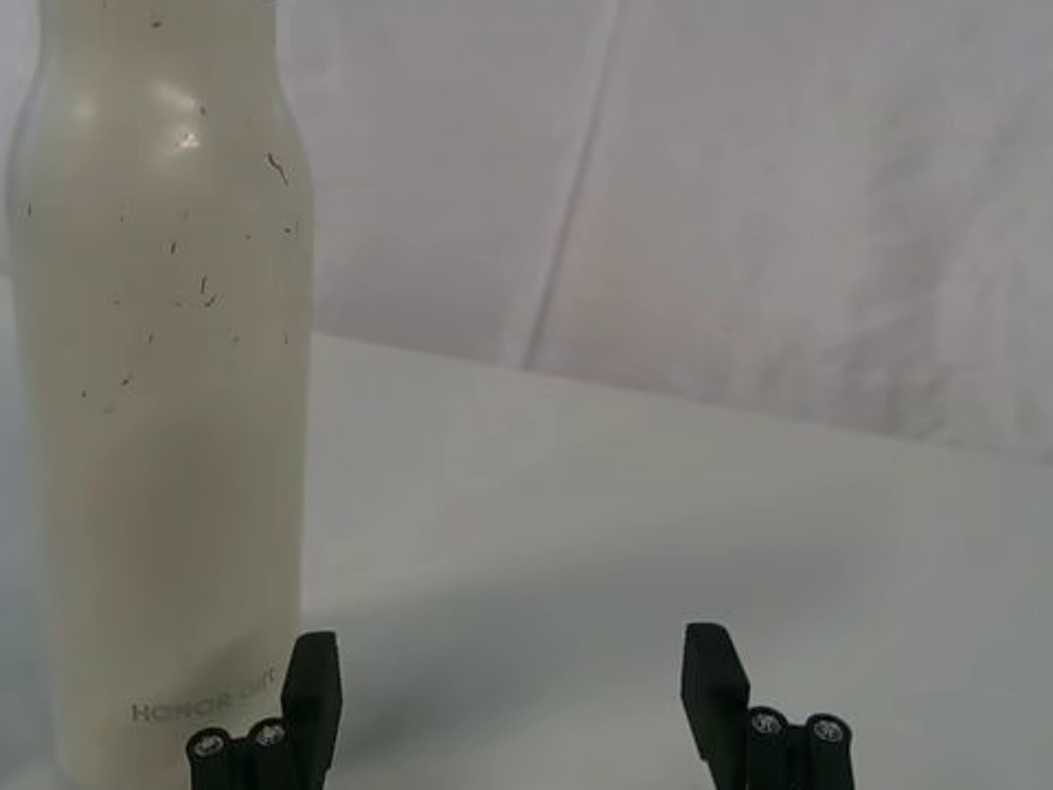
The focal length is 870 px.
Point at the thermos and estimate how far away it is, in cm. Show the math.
Location: (167, 365)
Opposite edges: (16, 324), (310, 324)
Size in the image = 310 - 16 = 294 px
True size ≈ 6.2 cm
Depth = focal length × true size / size in the image = 870 × 6.2 / 294 = 18.3 cm
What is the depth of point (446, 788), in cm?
24.5
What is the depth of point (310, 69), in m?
0.57
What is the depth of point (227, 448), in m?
0.19
